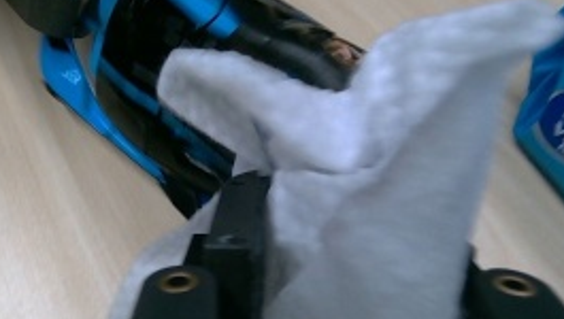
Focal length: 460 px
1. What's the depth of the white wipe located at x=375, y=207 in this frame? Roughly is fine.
The white wipe located at x=375, y=207 sits about 84 millimeters away.
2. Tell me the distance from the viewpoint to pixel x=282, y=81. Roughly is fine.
Roughly 108 millimeters from the viewpoint.
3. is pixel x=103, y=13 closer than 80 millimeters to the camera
no
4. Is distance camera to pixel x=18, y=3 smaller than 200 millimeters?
yes
